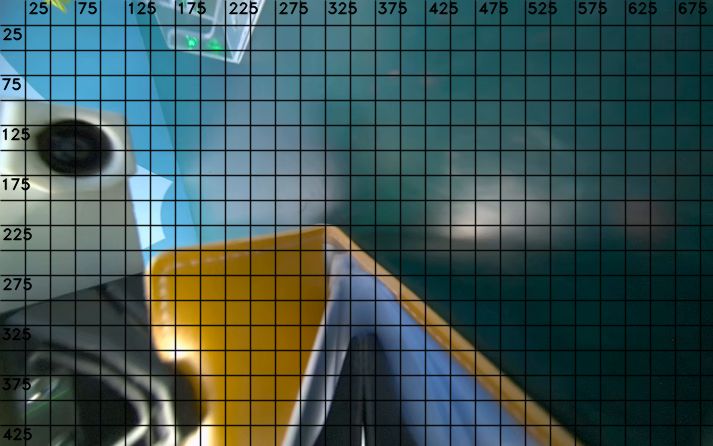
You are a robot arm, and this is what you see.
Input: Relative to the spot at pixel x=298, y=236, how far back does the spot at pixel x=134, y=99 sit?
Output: about 404 millimeters
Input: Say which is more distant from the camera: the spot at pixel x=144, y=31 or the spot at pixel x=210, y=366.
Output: the spot at pixel x=144, y=31
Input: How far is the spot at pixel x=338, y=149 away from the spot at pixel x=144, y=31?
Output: about 509 millimeters
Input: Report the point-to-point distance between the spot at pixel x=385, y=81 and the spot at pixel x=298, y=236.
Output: about 56 millimeters
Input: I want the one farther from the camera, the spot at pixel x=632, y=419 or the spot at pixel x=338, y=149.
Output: the spot at pixel x=338, y=149
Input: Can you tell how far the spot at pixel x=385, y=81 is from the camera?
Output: about 67 millimeters
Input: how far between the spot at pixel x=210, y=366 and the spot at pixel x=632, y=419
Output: about 93 millimeters
